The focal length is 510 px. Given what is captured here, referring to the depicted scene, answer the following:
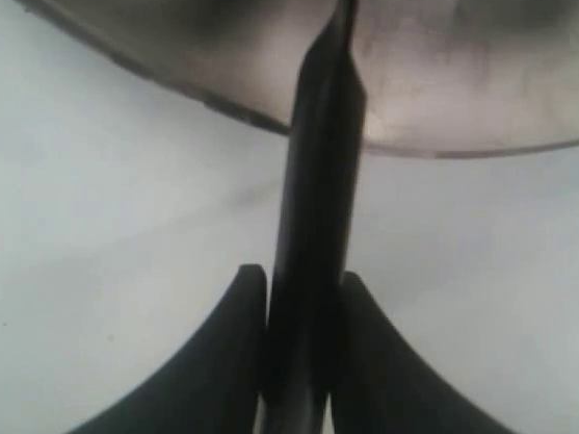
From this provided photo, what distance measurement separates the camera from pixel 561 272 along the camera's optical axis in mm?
202

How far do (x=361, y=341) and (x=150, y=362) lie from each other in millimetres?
126

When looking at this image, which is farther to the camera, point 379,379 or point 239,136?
point 239,136

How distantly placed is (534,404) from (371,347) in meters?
0.252

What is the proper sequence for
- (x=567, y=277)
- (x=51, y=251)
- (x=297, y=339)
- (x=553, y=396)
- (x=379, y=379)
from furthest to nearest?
(x=553, y=396), (x=567, y=277), (x=51, y=251), (x=297, y=339), (x=379, y=379)

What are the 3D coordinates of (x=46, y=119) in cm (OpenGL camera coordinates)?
(-5.4, 2.2, -11.5)

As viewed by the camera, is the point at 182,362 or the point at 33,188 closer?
the point at 182,362

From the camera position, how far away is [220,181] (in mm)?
138

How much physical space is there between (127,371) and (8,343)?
0.041 meters

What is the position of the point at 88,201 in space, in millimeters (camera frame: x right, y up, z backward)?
(-51, 4, -133)

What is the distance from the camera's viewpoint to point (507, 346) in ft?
0.767

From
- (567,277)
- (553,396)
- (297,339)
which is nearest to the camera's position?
(297,339)

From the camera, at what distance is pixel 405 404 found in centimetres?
6.9

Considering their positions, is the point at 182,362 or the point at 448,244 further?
the point at 448,244

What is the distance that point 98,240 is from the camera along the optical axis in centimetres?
14.3

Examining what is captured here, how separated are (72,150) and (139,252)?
39mm

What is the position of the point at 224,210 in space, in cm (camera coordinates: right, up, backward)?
(-1.8, 0.2, -14.5)

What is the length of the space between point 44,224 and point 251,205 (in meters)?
0.054

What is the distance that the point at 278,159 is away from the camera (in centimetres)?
13.6

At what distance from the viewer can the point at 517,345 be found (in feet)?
0.772

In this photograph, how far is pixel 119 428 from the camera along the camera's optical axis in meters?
0.063

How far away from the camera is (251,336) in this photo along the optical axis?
8.8 centimetres

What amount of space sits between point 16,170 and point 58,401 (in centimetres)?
10.6
